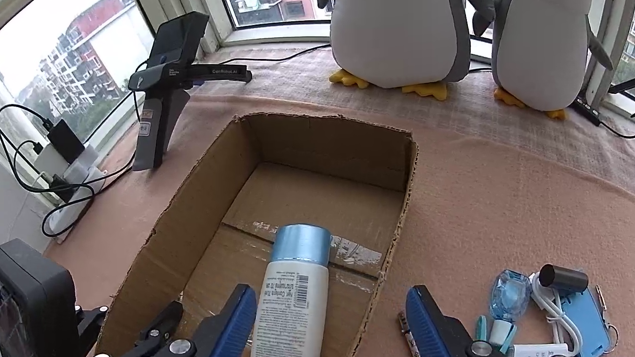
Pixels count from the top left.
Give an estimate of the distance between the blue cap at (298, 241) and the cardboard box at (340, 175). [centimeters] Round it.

Close to 9 cm.

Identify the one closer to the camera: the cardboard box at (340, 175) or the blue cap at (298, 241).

Looks like the blue cap.

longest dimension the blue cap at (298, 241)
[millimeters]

41 mm.

